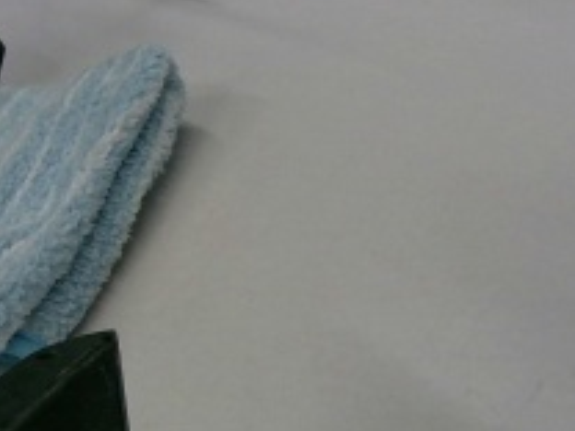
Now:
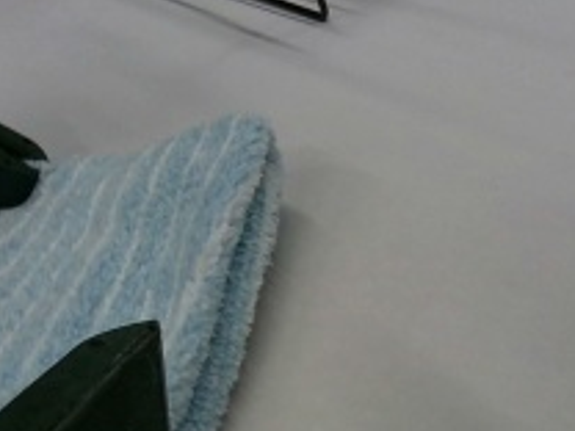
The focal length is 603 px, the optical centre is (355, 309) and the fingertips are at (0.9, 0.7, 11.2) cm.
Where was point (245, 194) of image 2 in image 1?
[140, 107]
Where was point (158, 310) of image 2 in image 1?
[57, 199]
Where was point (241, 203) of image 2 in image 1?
[135, 114]
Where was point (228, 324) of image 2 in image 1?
[112, 210]
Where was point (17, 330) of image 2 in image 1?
out of view
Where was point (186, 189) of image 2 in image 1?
[95, 104]
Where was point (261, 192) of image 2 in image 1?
[158, 110]
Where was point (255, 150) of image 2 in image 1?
[153, 73]
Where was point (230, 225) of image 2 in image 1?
[122, 130]
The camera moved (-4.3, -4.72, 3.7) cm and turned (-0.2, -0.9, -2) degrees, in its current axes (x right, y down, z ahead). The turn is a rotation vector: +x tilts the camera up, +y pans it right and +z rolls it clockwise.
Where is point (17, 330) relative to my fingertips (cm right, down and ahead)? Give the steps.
In image 1: out of view, so can't triangulate
Estimated depth ≈ 18.9 cm
Right of the camera = (x − centre x) × depth / focal length = (17 − 355) × 18.9 / 603 = -10.6 cm
Down from the camera = (y − centre y) × depth / focal length = (330 − 309) × 18.9 / 603 = 0.7 cm
Offset = (right, down, depth) − fingertips = (-10.6, 0.7, 18.9) − (0.9, 0.7, 11.2) = (-11.5, 0.0, 7.7) cm
Is that point where the fingertips would close? no
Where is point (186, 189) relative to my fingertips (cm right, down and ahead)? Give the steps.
In image 1: (95, 104)
Lens distortion: small
With the camera's turn undone = (95, 104) rotated by (0.2, 0.9, 2) degrees = (113, 94)
Shift in y = 94 − 189 = -95 px
Pixels from centre = 94 − 309 = -215 px
Depth = (focal length × move down − pixels from centre × move ahead) / shift = (603 × (-4.72) − (-215) × 3.7) / (-95) = (-2846.16 − (-795.5)) / (-95) = -2050.66 / (-95) = 21.6 cm
Right of the camera = (x − centre x) × depth / focal length = (186 − 355) × 21.6 / 603 = -6.1 cm
Down from the camera = (y − centre y) × depth / focal length = (189 − 309) × 21.6 / 603 = -4.3 cm
Offset = (right, down, depth) − fingertips = (-6.1, -4.3, 21.6) − (0.9, 0.7, 11.2) = (-7.0, -5.0, 10.4) cm
Is that point where the fingertips would close? no
